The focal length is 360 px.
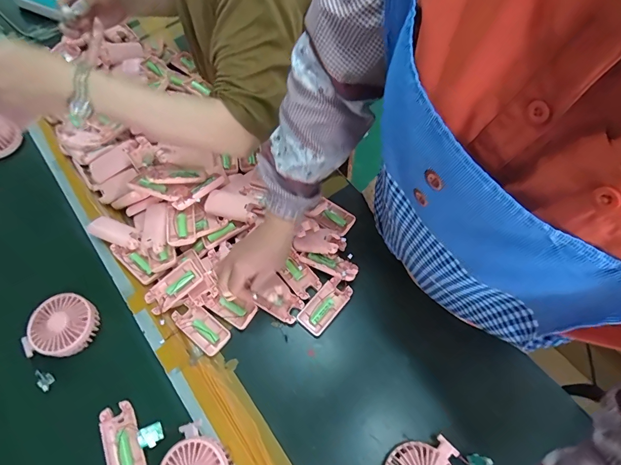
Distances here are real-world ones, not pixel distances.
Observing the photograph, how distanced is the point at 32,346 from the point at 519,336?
0.639 m

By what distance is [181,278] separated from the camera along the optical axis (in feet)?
1.895

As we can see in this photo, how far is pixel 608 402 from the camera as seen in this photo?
310mm

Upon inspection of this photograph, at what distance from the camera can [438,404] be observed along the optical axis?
1.765 ft

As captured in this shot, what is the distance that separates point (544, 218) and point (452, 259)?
0.333 feet

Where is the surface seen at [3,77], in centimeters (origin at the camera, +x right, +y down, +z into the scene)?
(-35.0, -17.7, 41.5)

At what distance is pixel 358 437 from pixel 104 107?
582mm

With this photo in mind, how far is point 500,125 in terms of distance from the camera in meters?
0.217

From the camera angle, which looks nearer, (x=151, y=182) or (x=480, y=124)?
(x=480, y=124)

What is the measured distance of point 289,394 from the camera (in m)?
0.558

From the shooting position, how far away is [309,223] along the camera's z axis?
1.987 feet

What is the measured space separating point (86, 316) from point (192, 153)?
308 millimetres

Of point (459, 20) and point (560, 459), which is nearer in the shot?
point (459, 20)

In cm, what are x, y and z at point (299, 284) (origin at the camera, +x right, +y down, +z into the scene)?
(-1.8, 8.6, 60.4)

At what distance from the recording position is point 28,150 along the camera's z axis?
2.542 feet

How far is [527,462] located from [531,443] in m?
0.024

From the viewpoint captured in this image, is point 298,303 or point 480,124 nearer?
point 480,124

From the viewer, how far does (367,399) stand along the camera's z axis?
556 mm

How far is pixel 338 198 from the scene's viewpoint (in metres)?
0.689

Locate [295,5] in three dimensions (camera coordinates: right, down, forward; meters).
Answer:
(-0.021, -0.328, 0.525)

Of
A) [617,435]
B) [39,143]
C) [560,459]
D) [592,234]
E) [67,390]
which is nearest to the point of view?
[592,234]

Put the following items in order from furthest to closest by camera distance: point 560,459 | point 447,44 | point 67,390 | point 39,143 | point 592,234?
point 39,143
point 67,390
point 560,459
point 447,44
point 592,234

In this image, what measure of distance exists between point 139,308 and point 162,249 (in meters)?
0.100
